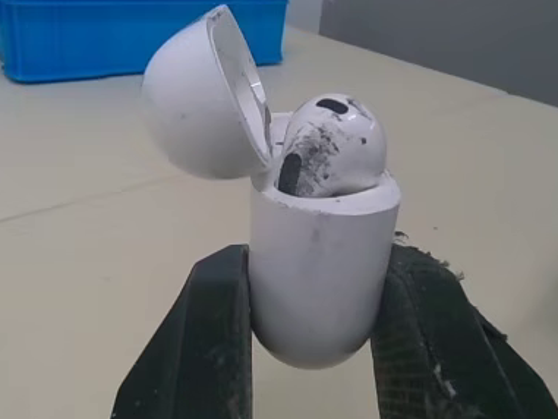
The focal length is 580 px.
**How far does the white earbud case at pixel 320,261 lie from the point of view of this shot? I need it in cm. No need to be exact. Use a full sentence.**
The distance from the camera to the white earbud case at pixel 320,261 comes out to 7 cm.

**Distance from camera to pixel 365,328: does it exceed 3 cm?**
Yes

**How far apart, point to point, are pixel 237,44 and the white earbud case at pixel 320,261? I need it in cm. No need to be exact. Use a full sentence.**
Pixel 237,44 and the white earbud case at pixel 320,261 sit about 3 cm from each other.

**How far is pixel 90,84 from where the picture was taken? I need it in cm. No need to be exact. Use a full sentence.**
The distance from the camera to pixel 90,84 comes out to 49 cm.

**What's the depth of pixel 322,145 in this frame? I need it in cm. No need to be exact. Use a full sentence.**
The estimated depth of pixel 322,145 from the camera is 7 cm.

**Quick one: depth of pixel 229,381? I need it in cm. No need to be exact. Tell me briefly.**
The distance between the lens and pixel 229,381 is 6 cm.

**How far away from the viewer does pixel 336,104 sit? I need it in cm. No need to be exact. Tell me briefly.**
The depth of pixel 336,104 is 8 cm.

**Give me the range from the camera to pixel 153,364. I need it in cm. No need to be exact. Use a full sentence.**
From the viewpoint of this photo, pixel 153,364 is 7 cm away.

